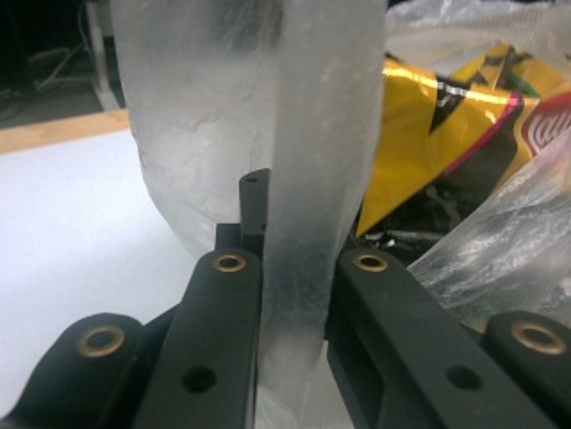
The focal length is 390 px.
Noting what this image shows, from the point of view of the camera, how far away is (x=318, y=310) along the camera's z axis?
83 mm

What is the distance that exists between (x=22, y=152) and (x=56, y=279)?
0.141 meters

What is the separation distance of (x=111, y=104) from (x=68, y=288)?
1476mm

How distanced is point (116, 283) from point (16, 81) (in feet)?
4.860

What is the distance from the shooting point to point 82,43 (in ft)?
5.325

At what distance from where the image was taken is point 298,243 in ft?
0.259

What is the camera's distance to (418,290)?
7.0 centimetres

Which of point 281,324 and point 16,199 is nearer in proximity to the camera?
point 281,324

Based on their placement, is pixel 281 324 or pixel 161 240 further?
pixel 161 240

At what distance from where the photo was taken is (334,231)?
3.08 inches

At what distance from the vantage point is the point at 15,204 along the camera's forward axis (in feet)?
0.847

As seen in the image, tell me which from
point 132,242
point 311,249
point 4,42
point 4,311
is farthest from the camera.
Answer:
point 4,42

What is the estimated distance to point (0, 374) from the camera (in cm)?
18.0

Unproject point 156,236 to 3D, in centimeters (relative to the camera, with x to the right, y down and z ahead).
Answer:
(-9.1, 1.6, 26.4)

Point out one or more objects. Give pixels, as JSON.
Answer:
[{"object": "snack packet", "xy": [452, 126]}]

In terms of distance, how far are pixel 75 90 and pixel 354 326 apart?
1847mm

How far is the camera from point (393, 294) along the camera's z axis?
0.069 m

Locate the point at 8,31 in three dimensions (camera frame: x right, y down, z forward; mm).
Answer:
(-901, -596, 1164)
